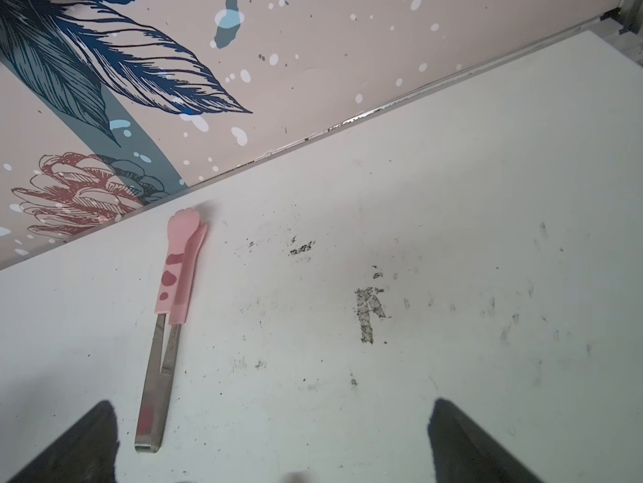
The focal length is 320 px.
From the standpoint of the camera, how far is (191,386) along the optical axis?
29.0cm

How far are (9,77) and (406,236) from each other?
47.2 centimetres

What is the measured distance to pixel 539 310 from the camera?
0.252 metres

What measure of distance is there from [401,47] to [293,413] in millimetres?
377

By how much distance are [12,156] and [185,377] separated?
1.287ft

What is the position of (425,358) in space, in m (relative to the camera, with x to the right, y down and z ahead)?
(0.075, 0.082, 0.255)

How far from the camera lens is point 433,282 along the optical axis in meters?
0.281

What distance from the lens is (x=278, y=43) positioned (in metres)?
0.350

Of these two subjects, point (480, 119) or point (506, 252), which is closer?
point (506, 252)

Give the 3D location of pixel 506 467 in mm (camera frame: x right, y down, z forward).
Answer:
(38, 45, 75)

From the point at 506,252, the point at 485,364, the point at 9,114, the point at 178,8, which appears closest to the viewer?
the point at 485,364

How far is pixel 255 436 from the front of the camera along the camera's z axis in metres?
0.257

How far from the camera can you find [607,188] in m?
0.282

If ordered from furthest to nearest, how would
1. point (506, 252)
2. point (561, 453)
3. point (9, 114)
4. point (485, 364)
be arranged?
1. point (9, 114)
2. point (506, 252)
3. point (485, 364)
4. point (561, 453)

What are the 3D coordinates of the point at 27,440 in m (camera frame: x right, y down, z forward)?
(-0.324, 0.206, 0.307)

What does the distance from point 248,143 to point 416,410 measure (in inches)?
13.91

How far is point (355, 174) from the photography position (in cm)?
36.0

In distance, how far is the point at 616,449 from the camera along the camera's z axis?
209 mm

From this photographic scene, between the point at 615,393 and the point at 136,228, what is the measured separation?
19.71 inches

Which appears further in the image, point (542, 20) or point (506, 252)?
point (542, 20)

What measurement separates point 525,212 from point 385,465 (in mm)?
215

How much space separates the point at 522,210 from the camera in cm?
29.1

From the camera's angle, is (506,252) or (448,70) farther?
(448,70)
